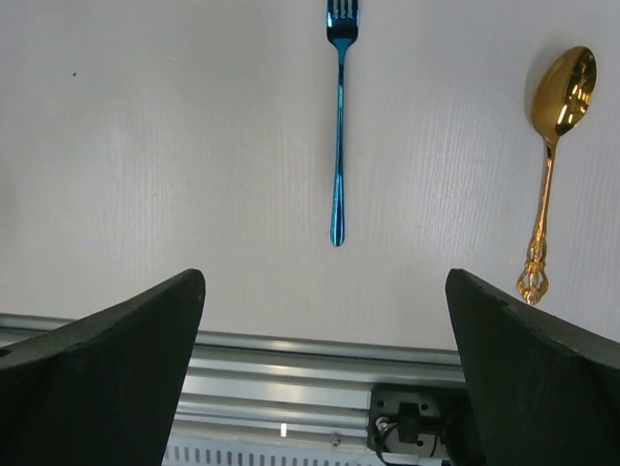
how far in front of the tool tip is the spoon, along the approach
Write numbers in words. seventeen centimetres
How far do the fingertips need to slide left or right to match up with the spoon? Write numbers in words. seventeen centimetres right
